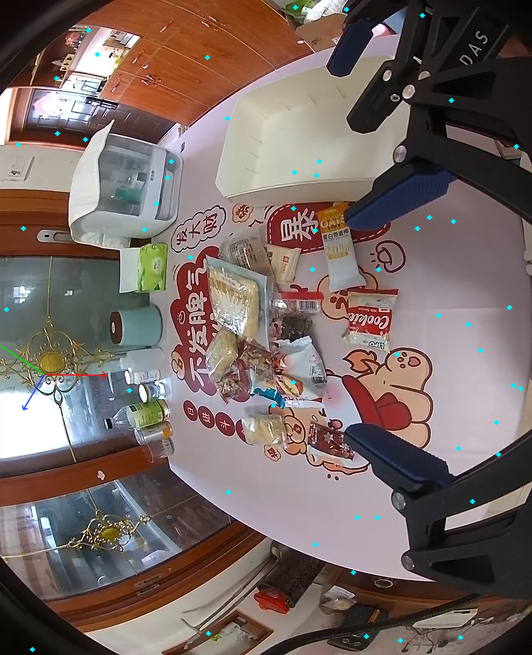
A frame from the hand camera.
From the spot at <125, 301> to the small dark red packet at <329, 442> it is 674 millimetres.
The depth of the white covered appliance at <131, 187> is 471 millimetres.
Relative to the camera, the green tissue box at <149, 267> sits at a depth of 578 millimetres.
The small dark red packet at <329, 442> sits 348 millimetres from the camera.
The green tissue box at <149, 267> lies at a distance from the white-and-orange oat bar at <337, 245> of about 489 millimetres.
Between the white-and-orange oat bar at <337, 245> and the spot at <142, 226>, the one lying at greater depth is the spot at <142, 226>.
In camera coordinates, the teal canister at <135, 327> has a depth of 576 millimetres.
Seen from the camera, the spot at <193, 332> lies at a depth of 552 millimetres.
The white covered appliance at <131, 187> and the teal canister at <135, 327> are 359 millimetres apart.
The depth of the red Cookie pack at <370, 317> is 303 millimetres.
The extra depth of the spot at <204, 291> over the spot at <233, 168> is 145 millimetres.
